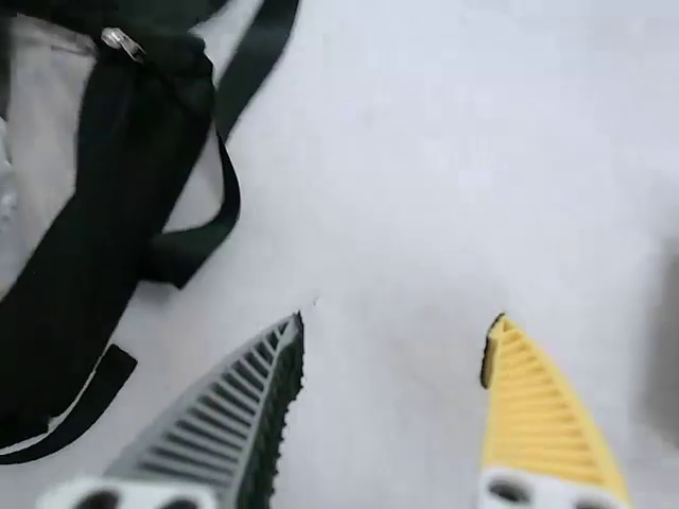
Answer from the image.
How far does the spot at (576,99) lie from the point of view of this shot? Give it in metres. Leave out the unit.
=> 0.355
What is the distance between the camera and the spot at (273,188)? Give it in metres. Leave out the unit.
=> 0.371
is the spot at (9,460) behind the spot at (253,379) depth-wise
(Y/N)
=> Y
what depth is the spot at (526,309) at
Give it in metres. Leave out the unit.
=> 0.313
